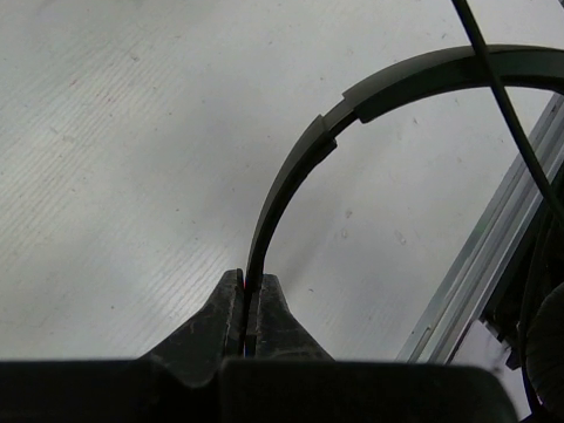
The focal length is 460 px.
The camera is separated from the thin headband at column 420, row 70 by 10.8 cm.
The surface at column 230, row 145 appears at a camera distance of 30.6 cm.
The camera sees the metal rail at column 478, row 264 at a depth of 40.2 cm.
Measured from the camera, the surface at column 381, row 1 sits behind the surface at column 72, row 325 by 11.3 cm.
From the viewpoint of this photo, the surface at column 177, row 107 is 29.2 cm away.
